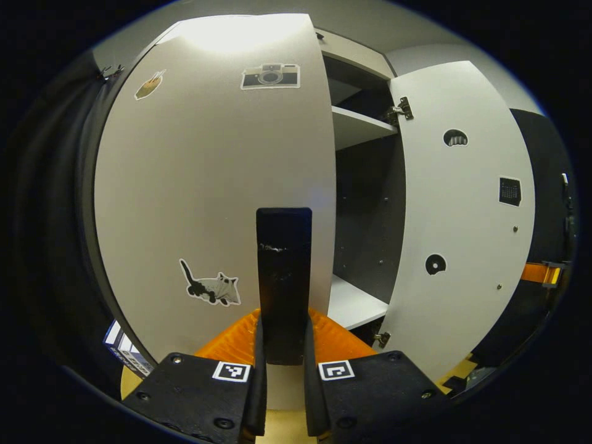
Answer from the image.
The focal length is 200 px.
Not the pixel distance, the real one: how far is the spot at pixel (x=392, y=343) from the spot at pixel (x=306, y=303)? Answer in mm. The vector from the spot at pixel (x=392, y=343) to the spot at pixel (x=306, y=303) has a length of 416mm.
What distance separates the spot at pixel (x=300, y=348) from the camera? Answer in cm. The spot at pixel (x=300, y=348) appears at a camera distance of 11.6cm.
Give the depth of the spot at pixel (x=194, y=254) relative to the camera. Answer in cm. The z-distance from the camera to the spot at pixel (x=194, y=254) is 13.3cm.
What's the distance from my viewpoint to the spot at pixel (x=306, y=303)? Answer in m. The camera is separated from the spot at pixel (x=306, y=303) by 0.110m.
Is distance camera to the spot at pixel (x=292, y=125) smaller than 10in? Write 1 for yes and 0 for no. 1
